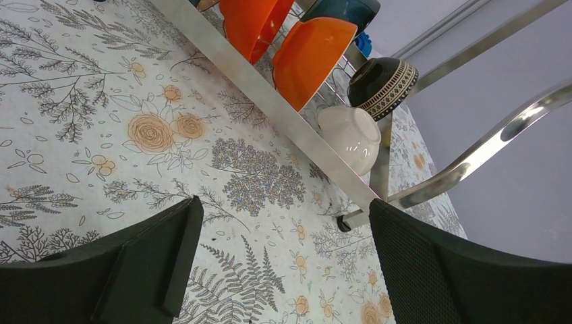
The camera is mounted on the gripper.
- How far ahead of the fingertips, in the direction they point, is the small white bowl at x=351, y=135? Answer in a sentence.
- The gripper's remaining advance to be level with the small white bowl at x=351, y=135 is 164 mm.
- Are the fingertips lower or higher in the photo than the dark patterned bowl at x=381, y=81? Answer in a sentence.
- In the photo, the fingertips appear lower than the dark patterned bowl at x=381, y=81.
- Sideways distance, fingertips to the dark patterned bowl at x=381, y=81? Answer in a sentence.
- Centering the tool tip on the dark patterned bowl at x=381, y=81 calls for a sideways translation of 135 mm right.
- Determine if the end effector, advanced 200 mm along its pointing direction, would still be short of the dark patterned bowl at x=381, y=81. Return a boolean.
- true
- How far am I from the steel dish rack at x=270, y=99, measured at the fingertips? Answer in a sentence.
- From the end effector fingertips to the steel dish rack it is 162 mm.
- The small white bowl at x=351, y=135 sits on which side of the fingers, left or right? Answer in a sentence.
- In the photo, the small white bowl at x=351, y=135 is found to the right of the gripper.
